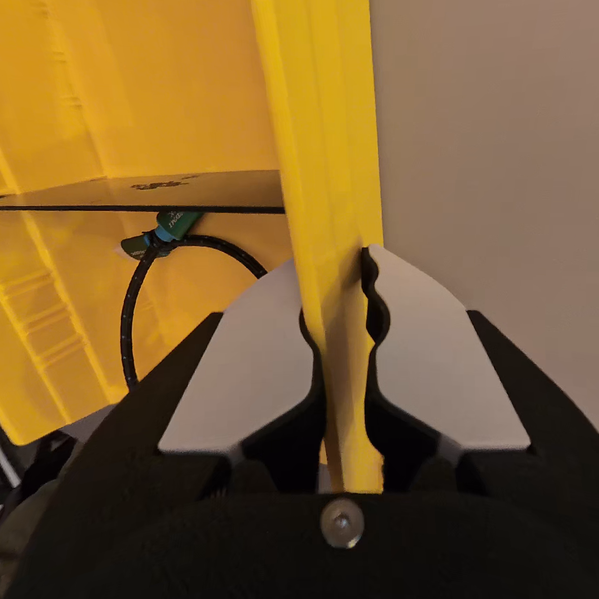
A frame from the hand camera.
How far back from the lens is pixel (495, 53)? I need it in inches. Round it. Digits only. 5
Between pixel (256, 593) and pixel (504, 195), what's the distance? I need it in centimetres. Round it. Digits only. 15
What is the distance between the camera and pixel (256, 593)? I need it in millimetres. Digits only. 48
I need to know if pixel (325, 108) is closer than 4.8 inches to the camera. Yes
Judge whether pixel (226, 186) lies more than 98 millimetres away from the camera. Yes
